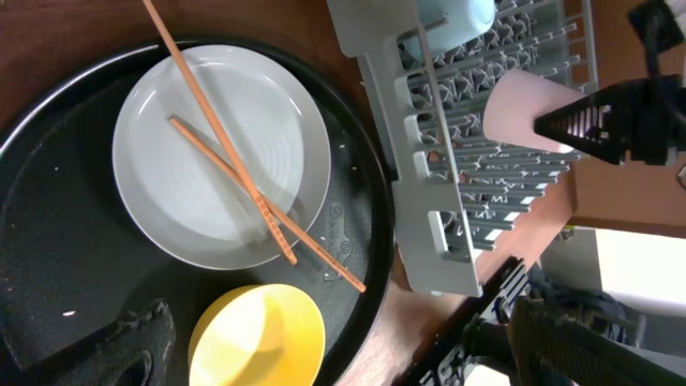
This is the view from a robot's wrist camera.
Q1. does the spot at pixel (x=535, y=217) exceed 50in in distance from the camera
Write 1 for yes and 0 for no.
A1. 0

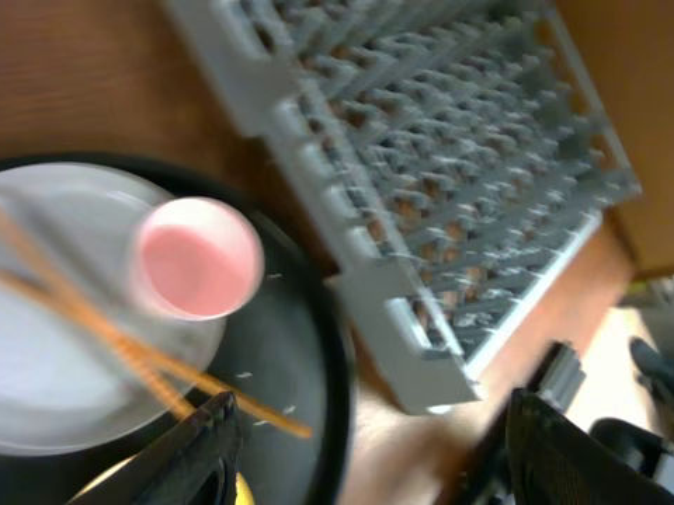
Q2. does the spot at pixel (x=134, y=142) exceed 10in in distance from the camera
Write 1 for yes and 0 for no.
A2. 1

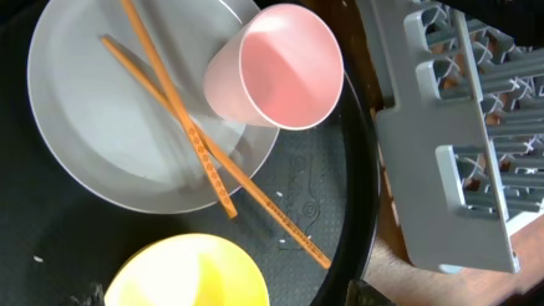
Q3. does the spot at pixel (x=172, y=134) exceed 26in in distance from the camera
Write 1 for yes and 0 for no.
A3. 0

